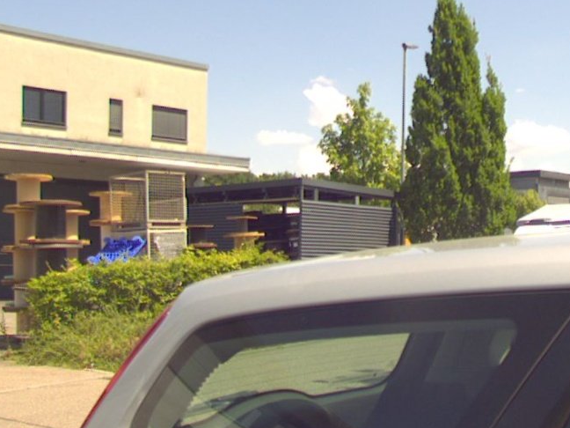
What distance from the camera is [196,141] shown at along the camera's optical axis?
116ft

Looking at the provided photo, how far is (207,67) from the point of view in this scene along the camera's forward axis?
3599cm

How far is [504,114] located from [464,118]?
1.63 metres

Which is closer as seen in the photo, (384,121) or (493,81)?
(493,81)

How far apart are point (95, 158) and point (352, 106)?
10561 millimetres

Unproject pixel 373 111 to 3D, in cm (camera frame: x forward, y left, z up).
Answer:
(3556, -361, 402)

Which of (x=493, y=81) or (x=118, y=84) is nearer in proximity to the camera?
(x=493, y=81)

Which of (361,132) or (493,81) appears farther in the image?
(361,132)

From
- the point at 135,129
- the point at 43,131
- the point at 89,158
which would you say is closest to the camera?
the point at 89,158

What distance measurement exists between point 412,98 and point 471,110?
7.04 feet

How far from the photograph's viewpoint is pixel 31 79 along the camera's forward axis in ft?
102

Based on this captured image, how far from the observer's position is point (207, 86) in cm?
3593

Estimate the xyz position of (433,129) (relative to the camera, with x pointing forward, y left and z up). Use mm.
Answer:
(26763, -4537, 2481)

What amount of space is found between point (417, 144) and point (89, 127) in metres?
12.3

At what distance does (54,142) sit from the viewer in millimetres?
28162

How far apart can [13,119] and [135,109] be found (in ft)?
15.8

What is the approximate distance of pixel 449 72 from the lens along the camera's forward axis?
88.6 ft

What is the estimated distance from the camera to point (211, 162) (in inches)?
1270

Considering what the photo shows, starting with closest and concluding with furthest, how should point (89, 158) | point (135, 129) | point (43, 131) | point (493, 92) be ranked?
point (493, 92) → point (89, 158) → point (43, 131) → point (135, 129)

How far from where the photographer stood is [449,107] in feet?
88.9

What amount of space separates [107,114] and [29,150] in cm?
559

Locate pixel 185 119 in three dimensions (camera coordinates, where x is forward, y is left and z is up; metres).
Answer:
(35.22, 3.93, 3.64)

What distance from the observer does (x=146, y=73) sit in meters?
34.1
